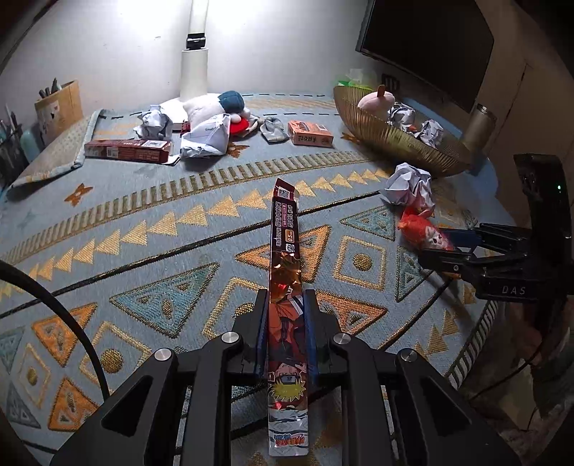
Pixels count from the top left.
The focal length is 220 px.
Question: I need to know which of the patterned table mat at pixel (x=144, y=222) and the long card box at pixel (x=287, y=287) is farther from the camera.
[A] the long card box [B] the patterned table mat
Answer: B

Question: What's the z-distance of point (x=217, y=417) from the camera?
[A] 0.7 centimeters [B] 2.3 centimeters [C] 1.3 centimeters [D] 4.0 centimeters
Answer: D

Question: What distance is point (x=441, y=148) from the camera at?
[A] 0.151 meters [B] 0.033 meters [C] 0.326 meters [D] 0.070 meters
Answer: C

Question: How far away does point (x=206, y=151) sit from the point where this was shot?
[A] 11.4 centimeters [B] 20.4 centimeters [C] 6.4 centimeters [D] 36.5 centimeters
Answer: B

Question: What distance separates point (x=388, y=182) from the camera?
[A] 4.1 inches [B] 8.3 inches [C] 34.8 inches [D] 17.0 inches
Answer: B

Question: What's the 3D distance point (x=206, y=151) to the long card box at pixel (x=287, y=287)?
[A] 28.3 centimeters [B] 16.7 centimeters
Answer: B

